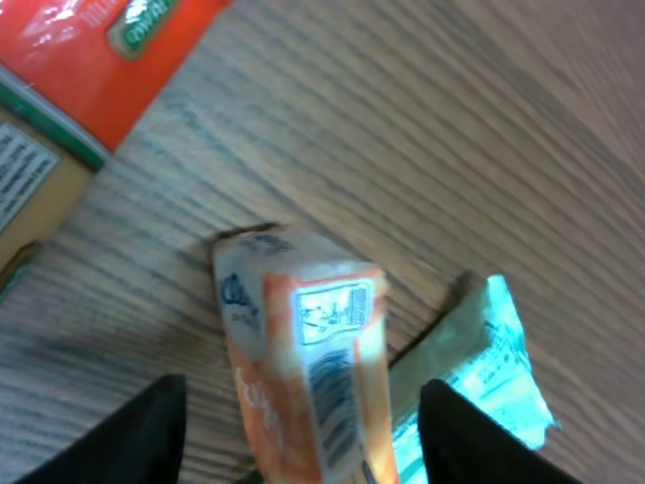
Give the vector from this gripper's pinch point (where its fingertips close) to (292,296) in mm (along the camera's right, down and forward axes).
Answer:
(-2, -24, -11)

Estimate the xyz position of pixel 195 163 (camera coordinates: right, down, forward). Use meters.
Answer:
(-0.036, -0.022, 0.123)

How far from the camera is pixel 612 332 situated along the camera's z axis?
0.875ft

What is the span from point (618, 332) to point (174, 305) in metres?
0.270

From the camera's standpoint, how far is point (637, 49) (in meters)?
0.242

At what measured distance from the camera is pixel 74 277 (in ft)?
0.362

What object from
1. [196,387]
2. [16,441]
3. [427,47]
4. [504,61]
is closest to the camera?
[16,441]

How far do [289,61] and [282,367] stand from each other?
9.4cm

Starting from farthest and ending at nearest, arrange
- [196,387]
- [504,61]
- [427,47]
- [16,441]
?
1. [504,61]
2. [427,47]
3. [196,387]
4. [16,441]

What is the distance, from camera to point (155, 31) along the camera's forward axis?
88mm

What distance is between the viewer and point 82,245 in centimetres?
11.0

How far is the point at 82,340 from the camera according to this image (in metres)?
0.113

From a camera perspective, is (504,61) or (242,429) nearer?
(242,429)

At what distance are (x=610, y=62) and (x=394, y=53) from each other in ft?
0.478

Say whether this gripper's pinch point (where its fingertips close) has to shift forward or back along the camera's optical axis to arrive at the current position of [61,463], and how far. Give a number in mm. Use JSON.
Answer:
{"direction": "back", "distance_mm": 38}

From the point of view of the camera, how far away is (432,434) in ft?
0.284

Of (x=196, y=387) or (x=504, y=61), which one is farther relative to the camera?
(x=504, y=61)

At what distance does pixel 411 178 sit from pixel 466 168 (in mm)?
30

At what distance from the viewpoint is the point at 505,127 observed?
19.2 cm

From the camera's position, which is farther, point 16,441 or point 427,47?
point 427,47

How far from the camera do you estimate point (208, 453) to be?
136 mm

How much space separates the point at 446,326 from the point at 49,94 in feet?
0.507

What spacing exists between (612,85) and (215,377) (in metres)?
0.243

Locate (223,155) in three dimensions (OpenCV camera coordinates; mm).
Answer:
(-29, -26, 127)

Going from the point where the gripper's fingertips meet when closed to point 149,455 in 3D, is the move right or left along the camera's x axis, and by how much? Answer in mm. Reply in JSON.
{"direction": "left", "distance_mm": 25}

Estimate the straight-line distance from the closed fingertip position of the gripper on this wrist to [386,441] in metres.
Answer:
0.020

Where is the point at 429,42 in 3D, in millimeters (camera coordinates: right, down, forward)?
(40, -74, 163)
